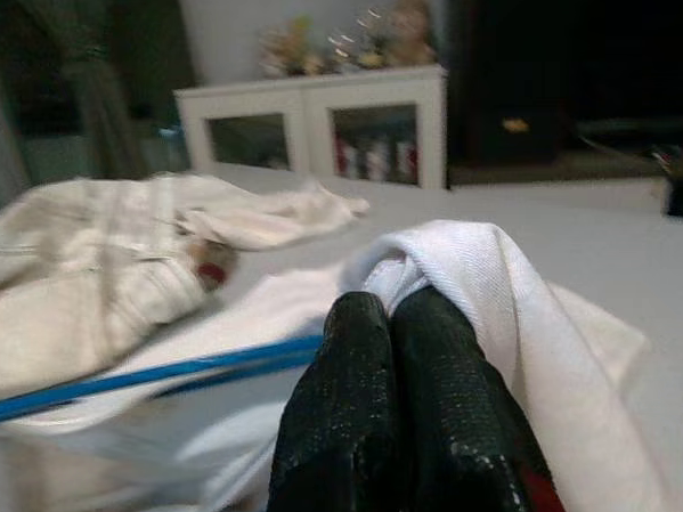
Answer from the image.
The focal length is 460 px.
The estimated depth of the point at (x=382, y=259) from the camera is 4.0 in.
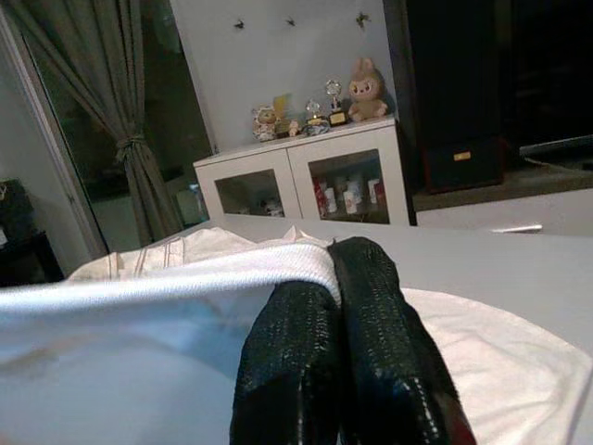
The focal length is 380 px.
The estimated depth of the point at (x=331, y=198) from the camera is 56.0 in.
